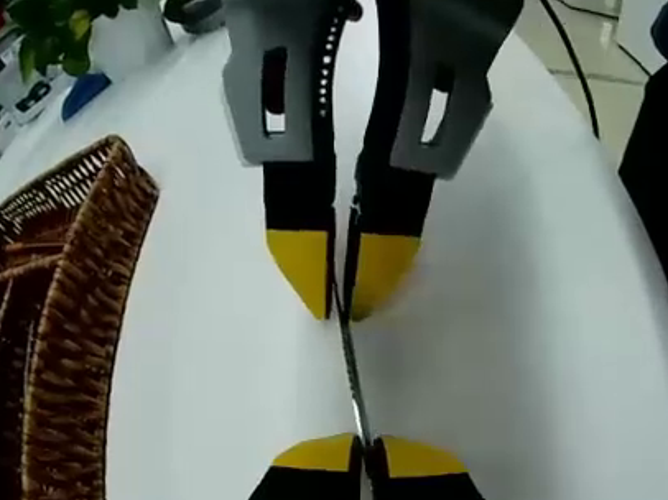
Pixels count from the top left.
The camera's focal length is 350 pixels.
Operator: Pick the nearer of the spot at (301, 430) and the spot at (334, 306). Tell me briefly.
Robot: Going with the spot at (301, 430).
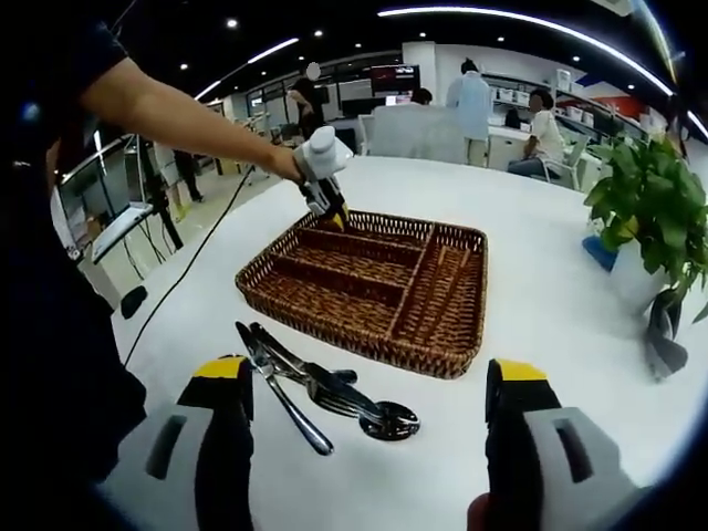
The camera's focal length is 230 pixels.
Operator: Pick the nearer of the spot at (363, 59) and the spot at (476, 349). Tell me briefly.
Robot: Going with the spot at (476, 349).
